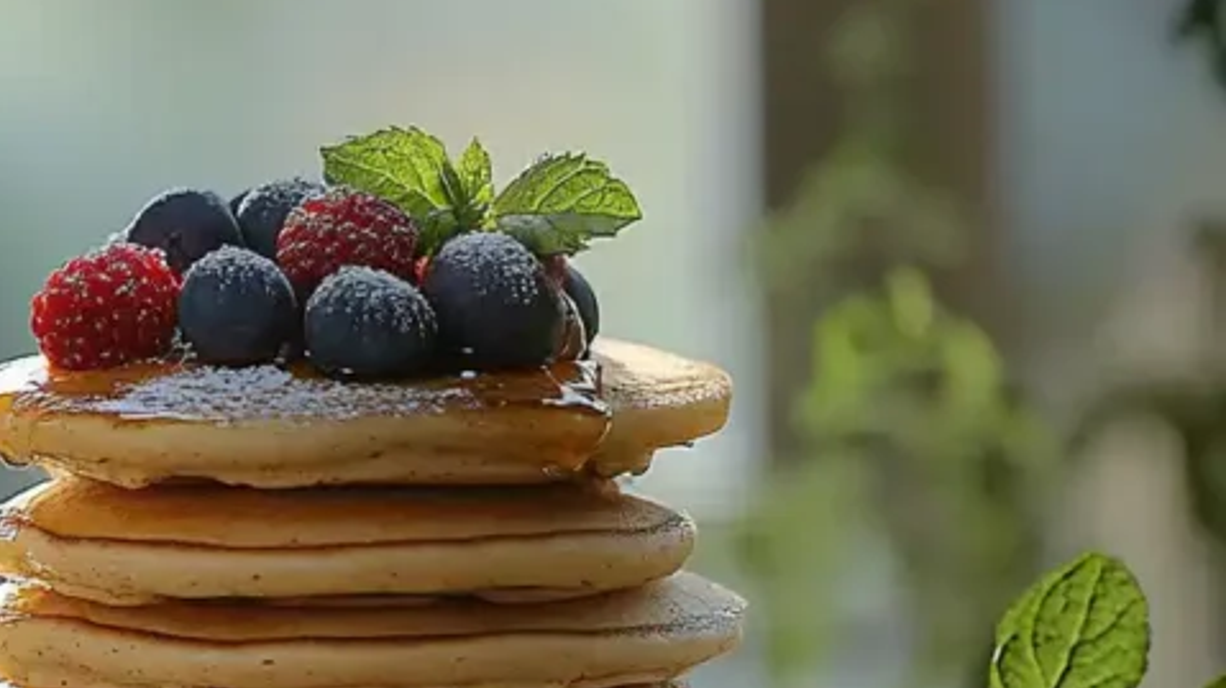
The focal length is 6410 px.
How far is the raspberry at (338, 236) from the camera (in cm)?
108.0
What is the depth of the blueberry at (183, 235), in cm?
111.2
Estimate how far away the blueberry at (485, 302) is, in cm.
106.0
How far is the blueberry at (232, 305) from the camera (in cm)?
107.4
